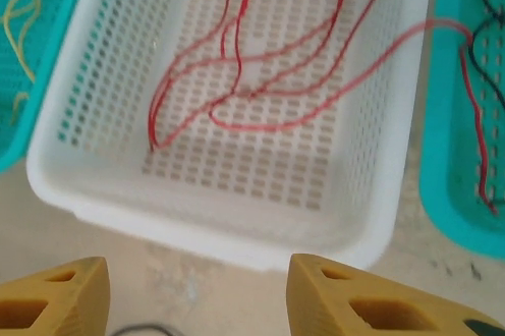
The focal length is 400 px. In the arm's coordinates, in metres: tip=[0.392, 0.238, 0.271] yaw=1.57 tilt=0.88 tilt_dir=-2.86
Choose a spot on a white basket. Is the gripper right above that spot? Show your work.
White basket: at (208, 227)
Where the gripper would land: (304, 278)
Gap right in the picture: about -0.048 m
Gap up in the picture: about 0.030 m
Picture right, in the arm's axes = (cos(yaw), sin(yaw)) = (cos(1.57), sin(1.57)) = (0.001, 1.000)
Picture up, in the arm's axes = (-sin(yaw), cos(yaw)) = (-1.000, 0.001)
Move = gap right * picture right + gap up * picture up = -0.048 * (0.001, 1.000) + 0.030 * (-1.000, 0.001) = (-0.030, -0.048) m
Goal = tip + move = (0.392, 0.238) + (-0.030, -0.048) = (0.362, 0.190) m
Distance to move = sqrt((-0.030)^2 + (-0.048)^2) = 0.057 m
Lined up (within 0.02 m)? 0.057 >= 0.02, so no
